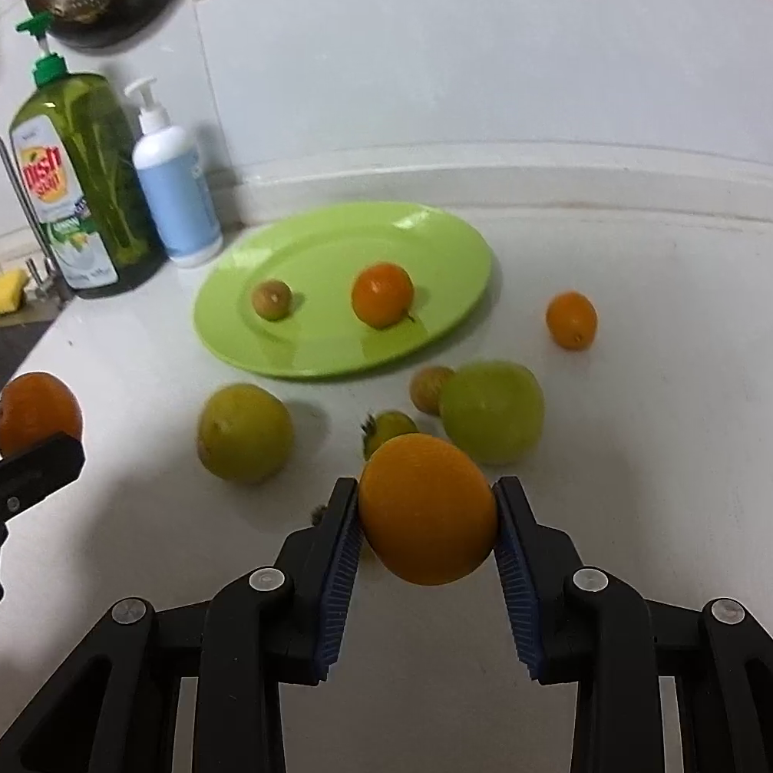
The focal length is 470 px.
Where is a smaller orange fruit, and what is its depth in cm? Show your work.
Position in the image: (571, 315)
Edges: (571, 291), (571, 350)
Size in the image = 350 − 291 = 59 px
Real size ≈ 3.5 cm
Depth = focal length × real size ÷ size in the image = 470 × 3.5 ÷ 59 = 27.9 cm
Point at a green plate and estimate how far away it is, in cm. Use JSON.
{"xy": [319, 252], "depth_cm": 38.1}
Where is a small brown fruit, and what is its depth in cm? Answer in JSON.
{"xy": [272, 297], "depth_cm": 30.5}
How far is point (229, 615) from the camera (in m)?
0.065
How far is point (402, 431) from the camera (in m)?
0.215
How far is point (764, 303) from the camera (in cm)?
30.1
